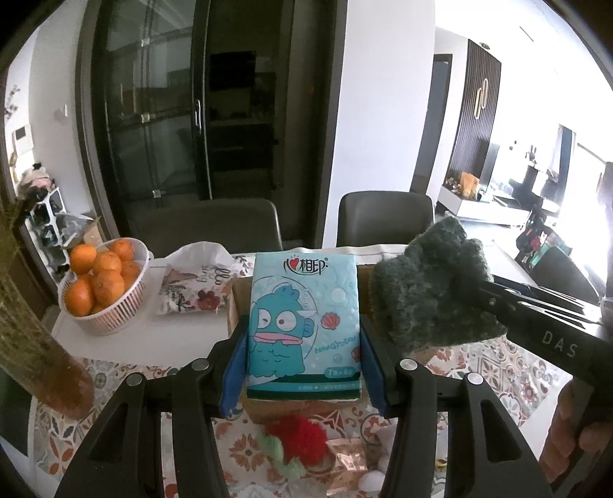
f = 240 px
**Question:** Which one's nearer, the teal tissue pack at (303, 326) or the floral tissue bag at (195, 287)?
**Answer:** The teal tissue pack.

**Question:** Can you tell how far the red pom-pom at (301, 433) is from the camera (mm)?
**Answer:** 219 millimetres.

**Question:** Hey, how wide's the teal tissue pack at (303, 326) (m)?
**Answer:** 0.050 metres.

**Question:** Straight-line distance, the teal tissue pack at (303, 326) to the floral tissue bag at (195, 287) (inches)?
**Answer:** 14.0 inches.

